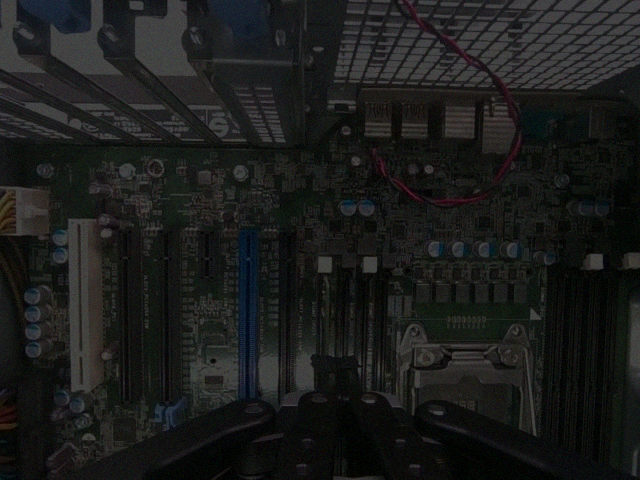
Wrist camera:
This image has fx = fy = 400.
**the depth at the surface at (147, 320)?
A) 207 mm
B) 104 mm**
A) 207 mm

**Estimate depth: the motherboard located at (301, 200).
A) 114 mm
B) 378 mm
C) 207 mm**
C) 207 mm

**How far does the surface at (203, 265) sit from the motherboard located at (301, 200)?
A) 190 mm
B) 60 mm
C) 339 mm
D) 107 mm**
B) 60 mm

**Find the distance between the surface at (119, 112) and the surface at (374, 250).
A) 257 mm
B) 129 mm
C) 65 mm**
B) 129 mm

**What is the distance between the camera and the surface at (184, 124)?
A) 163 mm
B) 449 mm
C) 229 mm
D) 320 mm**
A) 163 mm

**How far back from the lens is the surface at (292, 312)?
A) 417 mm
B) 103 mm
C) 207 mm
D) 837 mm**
C) 207 mm

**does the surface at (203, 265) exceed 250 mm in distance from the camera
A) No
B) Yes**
A) No

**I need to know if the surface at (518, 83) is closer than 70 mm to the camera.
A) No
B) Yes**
A) No

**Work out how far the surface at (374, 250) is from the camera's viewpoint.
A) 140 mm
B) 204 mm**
B) 204 mm

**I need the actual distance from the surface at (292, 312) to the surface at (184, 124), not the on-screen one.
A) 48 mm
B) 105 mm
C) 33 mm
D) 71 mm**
B) 105 mm

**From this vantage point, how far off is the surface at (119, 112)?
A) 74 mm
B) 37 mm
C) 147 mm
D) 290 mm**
C) 147 mm

